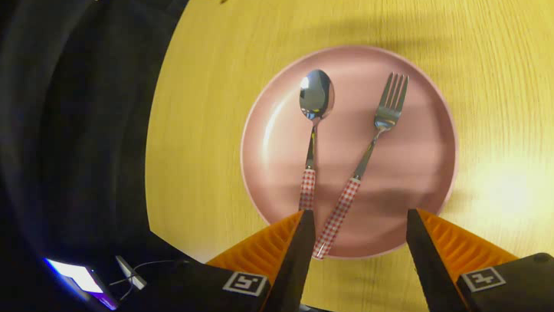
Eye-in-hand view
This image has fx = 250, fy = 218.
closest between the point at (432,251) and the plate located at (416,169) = point at (432,251)
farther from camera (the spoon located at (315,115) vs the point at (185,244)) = point at (185,244)
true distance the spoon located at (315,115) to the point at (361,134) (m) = 0.05
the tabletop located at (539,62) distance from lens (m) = 0.12
